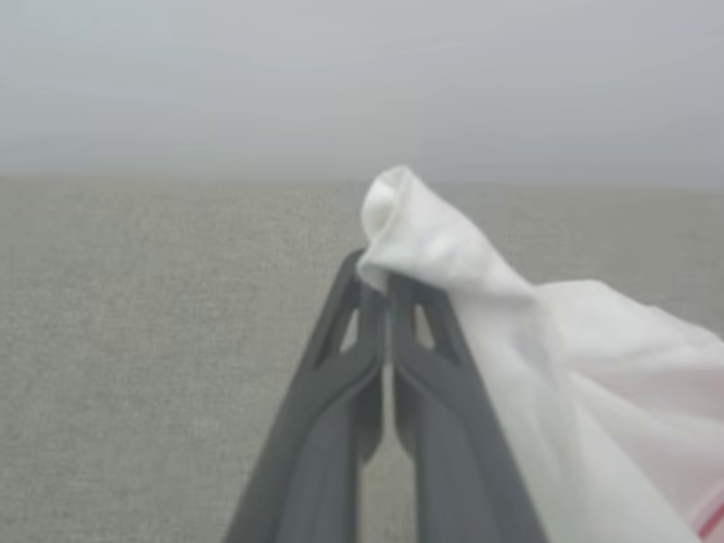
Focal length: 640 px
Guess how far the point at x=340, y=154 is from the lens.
Around 62.4 cm
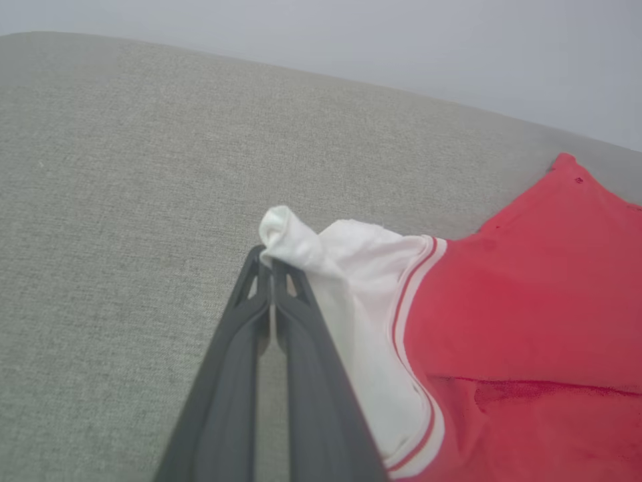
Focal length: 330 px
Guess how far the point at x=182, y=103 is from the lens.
Around 28.4 cm
